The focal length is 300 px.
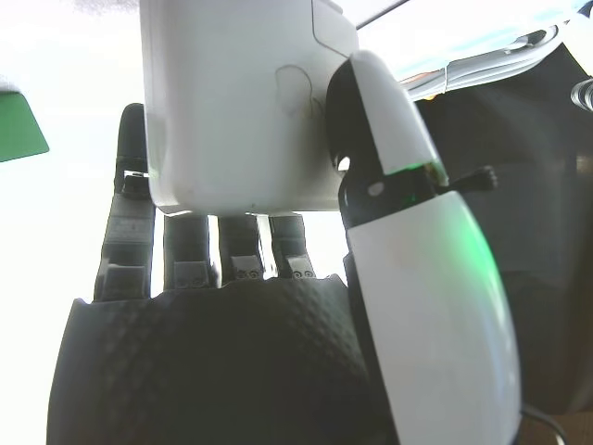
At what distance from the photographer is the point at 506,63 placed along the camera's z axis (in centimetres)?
27.8

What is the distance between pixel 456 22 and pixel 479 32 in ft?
0.043

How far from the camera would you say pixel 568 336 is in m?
0.777

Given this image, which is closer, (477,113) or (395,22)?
(395,22)

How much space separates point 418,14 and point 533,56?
0.641 ft

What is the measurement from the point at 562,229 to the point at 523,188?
0.132 meters

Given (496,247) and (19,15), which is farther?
(496,247)

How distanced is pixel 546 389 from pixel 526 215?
2.088 feet

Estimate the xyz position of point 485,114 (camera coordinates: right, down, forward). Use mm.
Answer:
(428, -267, 656)

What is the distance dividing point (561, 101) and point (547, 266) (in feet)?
1.243

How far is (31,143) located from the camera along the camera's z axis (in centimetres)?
14.6

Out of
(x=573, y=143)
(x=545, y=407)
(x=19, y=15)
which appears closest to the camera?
(x=19, y=15)

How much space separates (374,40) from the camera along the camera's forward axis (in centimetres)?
18.4

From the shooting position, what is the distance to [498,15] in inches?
5.34

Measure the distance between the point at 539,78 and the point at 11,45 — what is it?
0.827 meters

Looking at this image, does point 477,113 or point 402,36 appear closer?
point 402,36

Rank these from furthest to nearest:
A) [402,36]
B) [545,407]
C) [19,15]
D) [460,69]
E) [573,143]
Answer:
[545,407], [573,143], [460,69], [402,36], [19,15]

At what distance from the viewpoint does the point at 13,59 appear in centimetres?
12.7

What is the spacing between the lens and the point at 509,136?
641 mm

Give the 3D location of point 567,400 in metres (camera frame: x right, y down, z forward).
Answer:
(0.875, 0.552, 0.904)

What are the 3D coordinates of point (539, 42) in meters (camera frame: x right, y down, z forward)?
(0.225, -0.176, 0.260)

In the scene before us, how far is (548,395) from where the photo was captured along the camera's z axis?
90.0cm

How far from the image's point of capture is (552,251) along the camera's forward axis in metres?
0.677
